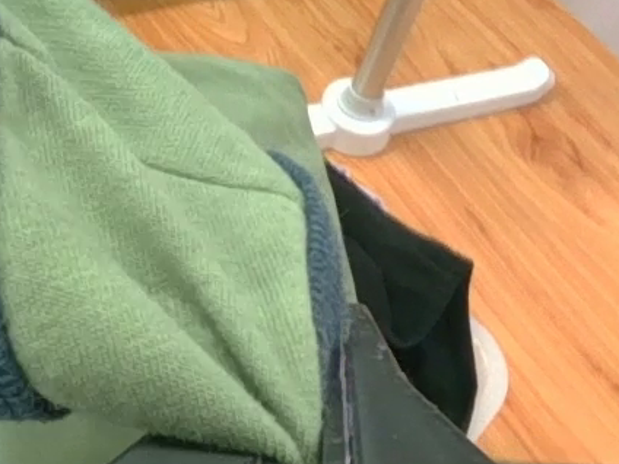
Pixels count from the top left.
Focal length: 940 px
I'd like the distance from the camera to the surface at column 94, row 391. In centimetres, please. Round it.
10 cm

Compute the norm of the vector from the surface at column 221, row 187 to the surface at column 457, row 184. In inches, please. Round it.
24 in

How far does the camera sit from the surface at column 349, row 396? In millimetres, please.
101 mm

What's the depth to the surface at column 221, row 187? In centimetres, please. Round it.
12 cm

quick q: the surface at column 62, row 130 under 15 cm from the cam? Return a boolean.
true

